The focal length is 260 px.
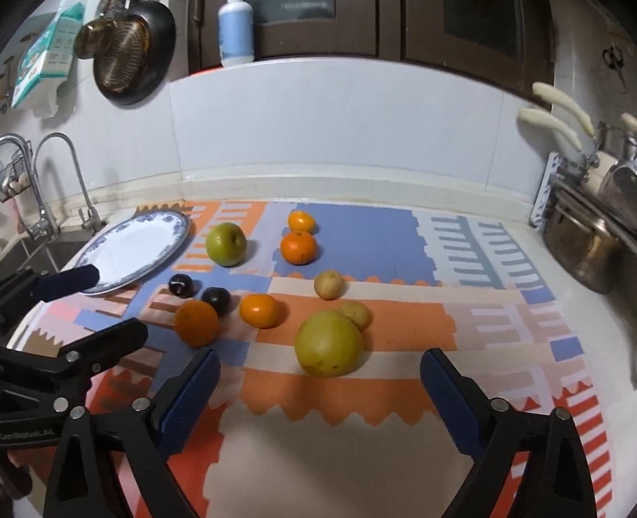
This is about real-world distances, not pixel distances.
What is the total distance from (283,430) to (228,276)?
18.1 cm

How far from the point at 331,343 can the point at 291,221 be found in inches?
8.24

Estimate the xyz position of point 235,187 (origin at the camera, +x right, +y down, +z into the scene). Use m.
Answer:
(-0.150, -0.131, 0.445)

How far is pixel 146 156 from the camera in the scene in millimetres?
422

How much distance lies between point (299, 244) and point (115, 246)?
320mm

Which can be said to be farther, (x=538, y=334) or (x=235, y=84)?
(x=235, y=84)

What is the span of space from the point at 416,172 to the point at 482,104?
18.0cm

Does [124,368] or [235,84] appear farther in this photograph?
[235,84]

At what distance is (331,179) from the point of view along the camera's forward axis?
1.386 feet

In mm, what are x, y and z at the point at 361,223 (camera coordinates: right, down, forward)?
(62, -52, 371)

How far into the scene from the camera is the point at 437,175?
1.343 ft

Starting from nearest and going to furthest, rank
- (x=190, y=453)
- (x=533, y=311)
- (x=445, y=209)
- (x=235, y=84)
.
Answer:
(x=190, y=453), (x=533, y=311), (x=235, y=84), (x=445, y=209)

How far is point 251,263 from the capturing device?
299mm

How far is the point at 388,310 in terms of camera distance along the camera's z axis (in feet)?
0.79

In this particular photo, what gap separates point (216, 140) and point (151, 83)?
185 mm

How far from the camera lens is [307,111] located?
0.37 m

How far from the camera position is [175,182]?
0.45 metres

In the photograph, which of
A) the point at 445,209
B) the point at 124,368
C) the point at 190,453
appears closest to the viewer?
the point at 190,453

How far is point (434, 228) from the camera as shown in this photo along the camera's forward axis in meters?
0.36

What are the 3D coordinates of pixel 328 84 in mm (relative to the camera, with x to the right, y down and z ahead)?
(15, -271, 339)

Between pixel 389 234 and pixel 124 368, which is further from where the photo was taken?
pixel 389 234

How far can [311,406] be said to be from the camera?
16.4cm

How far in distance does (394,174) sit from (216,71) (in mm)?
354
